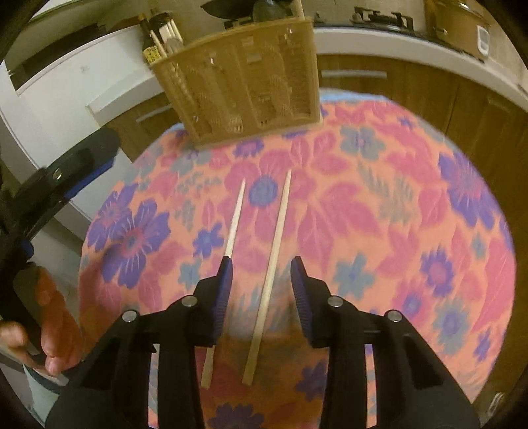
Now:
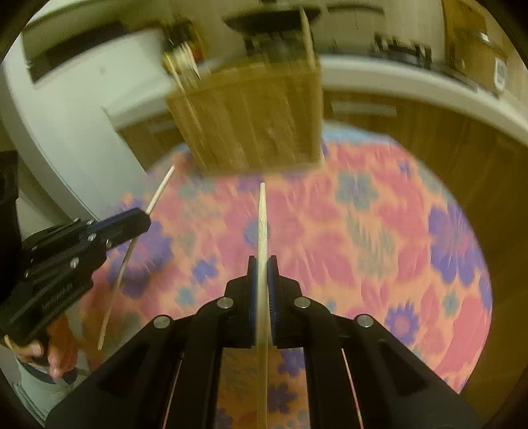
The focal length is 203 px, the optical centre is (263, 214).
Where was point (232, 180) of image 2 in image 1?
[228, 147]
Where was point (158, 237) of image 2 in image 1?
[152, 216]
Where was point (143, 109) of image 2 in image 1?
[128, 100]
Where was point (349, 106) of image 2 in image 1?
[339, 72]
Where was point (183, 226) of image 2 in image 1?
[179, 200]
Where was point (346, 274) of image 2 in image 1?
[369, 223]
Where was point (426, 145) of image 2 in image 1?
[419, 108]
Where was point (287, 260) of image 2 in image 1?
[301, 215]
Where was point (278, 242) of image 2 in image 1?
[288, 197]
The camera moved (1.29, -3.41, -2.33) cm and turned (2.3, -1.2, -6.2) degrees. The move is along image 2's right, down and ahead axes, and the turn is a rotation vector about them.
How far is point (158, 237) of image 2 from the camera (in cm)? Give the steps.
Match in image 1: (152, 216)
Lens distortion: too large to triangulate
Estimated depth ≈ 25.0 cm
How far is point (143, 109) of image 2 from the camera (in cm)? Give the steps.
Match in image 1: (128, 100)
Lens distortion: too large to triangulate
Estimated depth ≈ 41.7 cm
